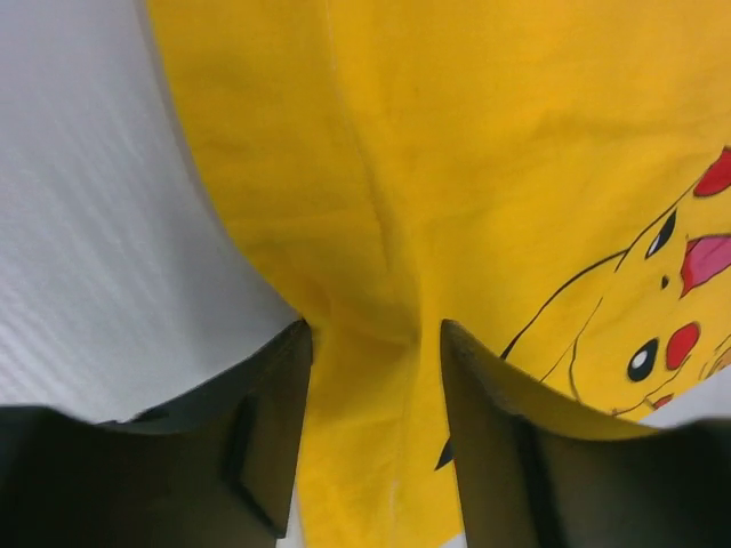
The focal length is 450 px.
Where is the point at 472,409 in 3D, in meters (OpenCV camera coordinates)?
(0.022, 0.029, 0.097)

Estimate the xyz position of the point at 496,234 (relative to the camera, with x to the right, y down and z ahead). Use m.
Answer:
(0.047, -0.015, 0.167)

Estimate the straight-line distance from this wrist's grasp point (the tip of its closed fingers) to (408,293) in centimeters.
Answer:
1.8

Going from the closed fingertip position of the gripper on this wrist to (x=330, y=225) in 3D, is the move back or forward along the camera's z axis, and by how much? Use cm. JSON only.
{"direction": "back", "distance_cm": 1.9}

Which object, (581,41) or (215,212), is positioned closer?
(215,212)

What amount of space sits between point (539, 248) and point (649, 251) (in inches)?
3.23

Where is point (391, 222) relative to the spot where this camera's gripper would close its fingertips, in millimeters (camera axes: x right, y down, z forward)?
(5, -36, -9)

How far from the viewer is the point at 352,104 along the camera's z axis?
0.124 m

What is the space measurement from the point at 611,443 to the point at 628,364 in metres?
0.250

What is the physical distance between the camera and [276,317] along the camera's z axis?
0.140m

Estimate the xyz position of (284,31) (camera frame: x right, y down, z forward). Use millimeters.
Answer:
(-21, -60, 110)

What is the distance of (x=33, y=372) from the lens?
112mm

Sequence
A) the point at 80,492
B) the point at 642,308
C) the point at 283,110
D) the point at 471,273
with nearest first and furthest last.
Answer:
the point at 80,492 → the point at 283,110 → the point at 471,273 → the point at 642,308

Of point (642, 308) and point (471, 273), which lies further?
point (642, 308)

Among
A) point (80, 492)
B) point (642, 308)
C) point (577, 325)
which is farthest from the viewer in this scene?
point (642, 308)

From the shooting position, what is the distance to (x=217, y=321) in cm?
13.0

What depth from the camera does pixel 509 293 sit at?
0.184 metres

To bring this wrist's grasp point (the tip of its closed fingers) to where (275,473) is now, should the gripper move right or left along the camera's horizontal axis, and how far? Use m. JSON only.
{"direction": "left", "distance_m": 0.022}

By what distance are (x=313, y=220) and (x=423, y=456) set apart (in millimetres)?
124

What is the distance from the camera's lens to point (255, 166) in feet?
0.381

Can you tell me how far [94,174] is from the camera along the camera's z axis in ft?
0.336

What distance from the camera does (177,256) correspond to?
11.8 centimetres

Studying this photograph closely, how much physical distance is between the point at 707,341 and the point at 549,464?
0.322 metres

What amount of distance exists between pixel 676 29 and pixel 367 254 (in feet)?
0.514

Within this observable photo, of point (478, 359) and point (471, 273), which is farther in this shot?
point (471, 273)

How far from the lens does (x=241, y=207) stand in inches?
4.69
